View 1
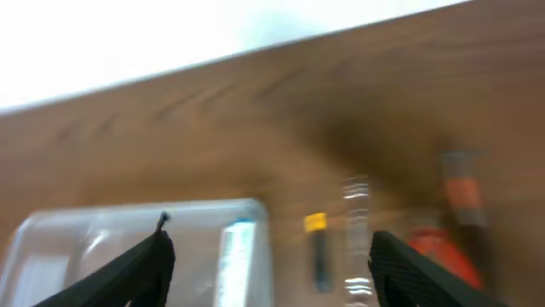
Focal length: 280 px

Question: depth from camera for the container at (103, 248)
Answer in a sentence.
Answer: From the lens, the container at (103, 248) is about 0.428 metres away.

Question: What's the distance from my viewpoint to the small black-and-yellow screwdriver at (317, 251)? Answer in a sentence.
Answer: The camera is separated from the small black-and-yellow screwdriver at (317, 251) by 0.378 metres.

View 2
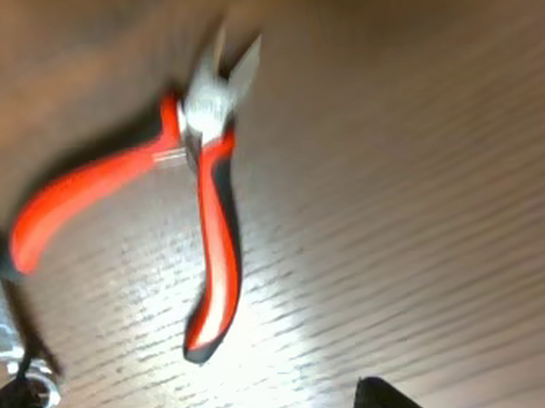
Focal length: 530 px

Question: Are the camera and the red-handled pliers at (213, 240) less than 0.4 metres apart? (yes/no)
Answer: Yes.

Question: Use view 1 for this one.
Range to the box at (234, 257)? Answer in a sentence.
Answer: From the look of it, the box at (234, 257) is 0.301 metres from the camera.

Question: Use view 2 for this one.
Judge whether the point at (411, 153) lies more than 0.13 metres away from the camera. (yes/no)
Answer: Yes.

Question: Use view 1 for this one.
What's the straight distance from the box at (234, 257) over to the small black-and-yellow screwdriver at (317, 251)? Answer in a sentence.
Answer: The real-world distance between the box at (234, 257) and the small black-and-yellow screwdriver at (317, 251) is approximately 0.130 metres.

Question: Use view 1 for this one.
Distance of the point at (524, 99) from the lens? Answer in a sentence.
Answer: The camera's distance to the point at (524, 99) comes out to 0.408 metres.

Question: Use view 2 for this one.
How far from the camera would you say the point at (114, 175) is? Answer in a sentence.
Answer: The point at (114, 175) has a depth from the camera of 0.166 metres.

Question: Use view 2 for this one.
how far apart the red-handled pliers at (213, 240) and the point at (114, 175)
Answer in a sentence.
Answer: Going straight from the red-handled pliers at (213, 240) to the point at (114, 175) covers 0.039 metres.

